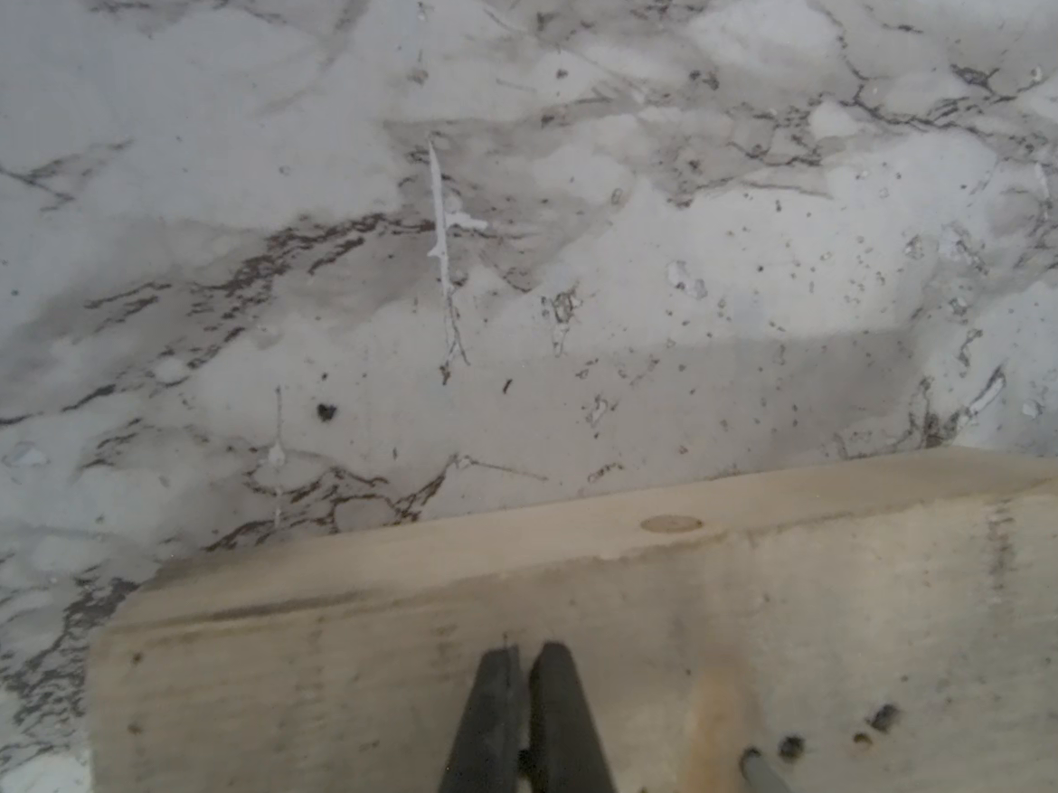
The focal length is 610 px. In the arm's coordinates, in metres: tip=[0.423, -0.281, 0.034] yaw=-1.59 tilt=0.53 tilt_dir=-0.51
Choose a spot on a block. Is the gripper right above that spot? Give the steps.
Block: pixel (857, 599)
Going straight down, the gripper lands at: (477, 599)
Error right in the image ≈ 0.053 m
Error up in the image ≈ 0.010 m
Image right, in the arm's axes = (cos(yaw), sin(yaw)) = (cos(-1.59), sin(-1.59)) = (-0.019, -1.000)
Image up, in the arm's axes = (-sin(yaw), cos(yaw)) = (1.000, -0.019)
Move = error right * image right + error up * image up = 0.053 * (-0.019, -1.000) + 0.010 * (1.000, -0.019) = (0.009, -0.053) m
New position = tip + move = (0.423, -0.281) + (0.009, -0.053) = (0.432, -0.334) m
Distance to move = sqrt(0.009^2 + (-0.053)^2) = 0.054 m
Lined up (within 0.02 m)? 0.054 >= 0.02, so no
